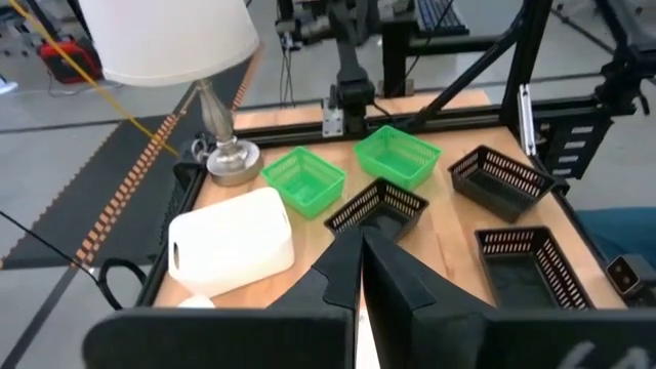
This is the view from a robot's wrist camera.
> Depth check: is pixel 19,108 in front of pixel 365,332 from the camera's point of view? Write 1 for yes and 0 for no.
0
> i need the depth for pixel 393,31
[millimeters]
979 millimeters.
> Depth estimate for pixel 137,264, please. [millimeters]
1567 millimeters.
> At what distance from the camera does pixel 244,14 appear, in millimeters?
532 millimeters.
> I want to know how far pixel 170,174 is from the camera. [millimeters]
2045 millimeters.
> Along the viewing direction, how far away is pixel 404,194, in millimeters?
609 millimeters.
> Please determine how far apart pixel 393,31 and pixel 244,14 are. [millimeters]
583 millimeters.
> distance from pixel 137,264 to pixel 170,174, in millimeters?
659 millimeters.
